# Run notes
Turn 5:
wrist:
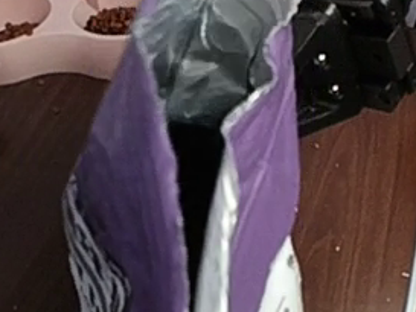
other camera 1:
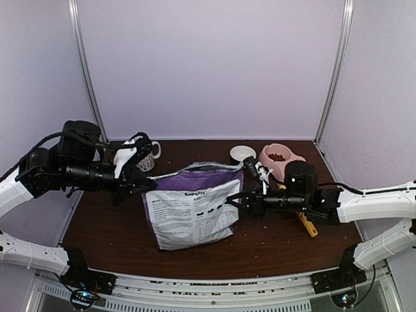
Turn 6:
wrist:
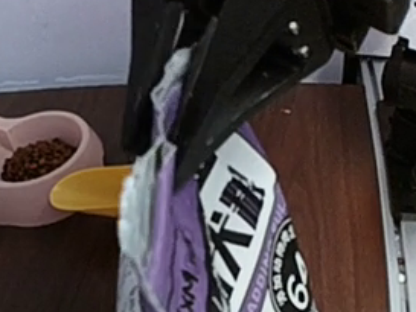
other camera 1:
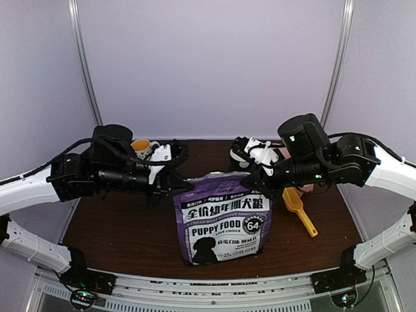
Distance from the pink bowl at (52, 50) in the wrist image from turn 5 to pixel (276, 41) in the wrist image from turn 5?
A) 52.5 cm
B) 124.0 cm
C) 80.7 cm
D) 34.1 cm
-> A
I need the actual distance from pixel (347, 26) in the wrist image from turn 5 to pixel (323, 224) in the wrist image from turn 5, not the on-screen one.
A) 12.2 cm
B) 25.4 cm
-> B
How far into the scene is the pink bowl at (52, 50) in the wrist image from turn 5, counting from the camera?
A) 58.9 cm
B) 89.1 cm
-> A
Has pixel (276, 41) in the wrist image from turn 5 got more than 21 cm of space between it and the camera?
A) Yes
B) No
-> B
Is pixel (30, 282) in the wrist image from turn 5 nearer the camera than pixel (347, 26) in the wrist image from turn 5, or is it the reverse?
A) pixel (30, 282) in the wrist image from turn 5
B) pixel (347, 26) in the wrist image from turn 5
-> B
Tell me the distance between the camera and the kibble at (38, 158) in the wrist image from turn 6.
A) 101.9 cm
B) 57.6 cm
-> B
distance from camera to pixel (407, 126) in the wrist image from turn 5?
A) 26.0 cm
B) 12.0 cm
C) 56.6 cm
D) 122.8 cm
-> C
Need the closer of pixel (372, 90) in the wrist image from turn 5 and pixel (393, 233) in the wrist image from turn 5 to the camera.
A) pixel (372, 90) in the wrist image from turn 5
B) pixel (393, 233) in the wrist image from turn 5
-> A
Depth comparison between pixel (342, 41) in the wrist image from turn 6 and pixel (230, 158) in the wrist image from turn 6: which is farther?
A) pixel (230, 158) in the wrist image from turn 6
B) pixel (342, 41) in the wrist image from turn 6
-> A
